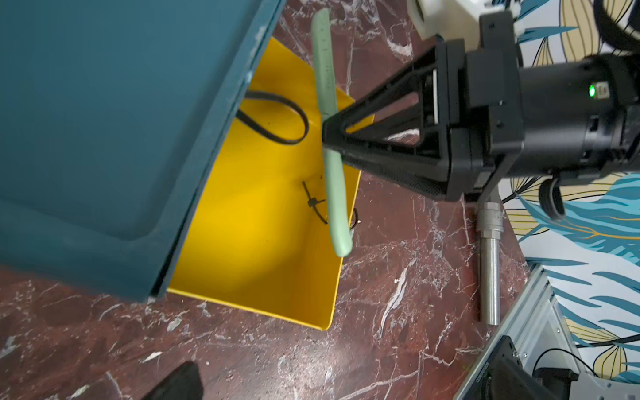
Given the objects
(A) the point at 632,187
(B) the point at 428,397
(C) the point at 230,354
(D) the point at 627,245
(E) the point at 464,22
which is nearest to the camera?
(E) the point at 464,22

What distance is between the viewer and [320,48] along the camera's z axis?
0.21m

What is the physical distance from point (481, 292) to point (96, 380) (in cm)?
52.9

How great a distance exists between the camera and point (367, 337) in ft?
1.27

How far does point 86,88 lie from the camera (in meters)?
0.10

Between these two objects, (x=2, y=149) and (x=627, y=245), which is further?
(x=627, y=245)

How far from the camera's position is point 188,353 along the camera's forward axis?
11.37 inches

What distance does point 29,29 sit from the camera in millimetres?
92

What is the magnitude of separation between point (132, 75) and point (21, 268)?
0.196ft

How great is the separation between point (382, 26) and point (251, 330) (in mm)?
498

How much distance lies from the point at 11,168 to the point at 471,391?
0.57 m

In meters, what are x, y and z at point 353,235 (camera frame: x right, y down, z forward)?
(0.049, 0.047, 0.412)

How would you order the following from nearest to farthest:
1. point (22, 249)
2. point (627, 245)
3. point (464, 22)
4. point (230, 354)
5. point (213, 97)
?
point (22, 249)
point (213, 97)
point (464, 22)
point (230, 354)
point (627, 245)

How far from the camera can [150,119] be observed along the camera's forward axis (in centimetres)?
10.2

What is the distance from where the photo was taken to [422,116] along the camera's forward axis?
0.512ft

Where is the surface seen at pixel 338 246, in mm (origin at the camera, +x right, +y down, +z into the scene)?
(13, 29, 196)

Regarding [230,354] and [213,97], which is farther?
[230,354]

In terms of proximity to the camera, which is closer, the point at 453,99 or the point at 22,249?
the point at 22,249

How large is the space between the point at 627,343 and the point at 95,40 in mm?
907

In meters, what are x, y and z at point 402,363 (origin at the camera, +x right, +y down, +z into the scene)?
(0.117, 0.215, 0.405)

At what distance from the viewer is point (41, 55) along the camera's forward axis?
9.2 cm

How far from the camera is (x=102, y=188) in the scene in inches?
3.63

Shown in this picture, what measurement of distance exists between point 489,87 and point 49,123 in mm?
154
